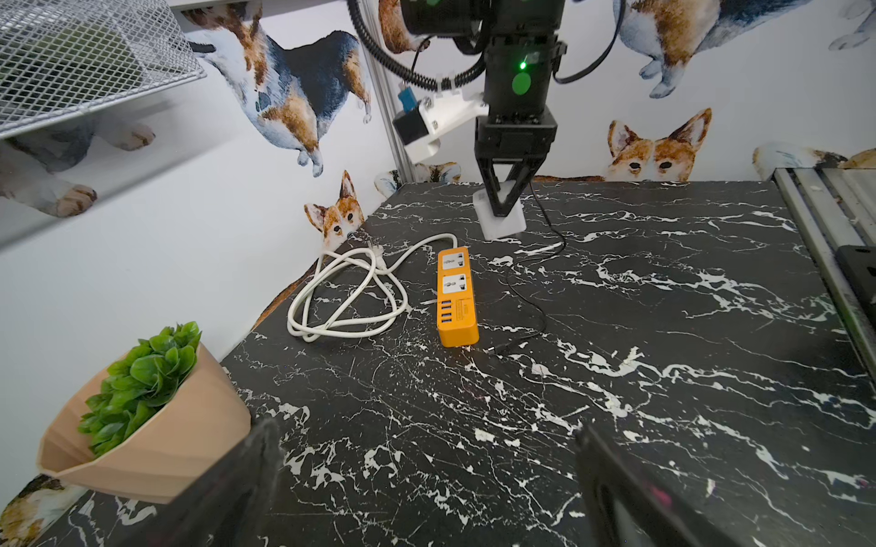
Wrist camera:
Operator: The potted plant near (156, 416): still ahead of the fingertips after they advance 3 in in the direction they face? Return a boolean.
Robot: True
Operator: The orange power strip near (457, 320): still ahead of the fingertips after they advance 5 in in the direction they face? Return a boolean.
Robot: True
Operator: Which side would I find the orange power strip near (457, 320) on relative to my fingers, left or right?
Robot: Right
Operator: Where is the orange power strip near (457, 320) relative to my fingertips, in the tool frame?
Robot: Right 1.4 in, down 5.5 in, forward 9.9 in
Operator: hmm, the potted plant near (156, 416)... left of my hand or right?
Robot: Left
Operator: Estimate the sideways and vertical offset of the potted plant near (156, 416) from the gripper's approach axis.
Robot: Left 9.1 in, down 5.4 in
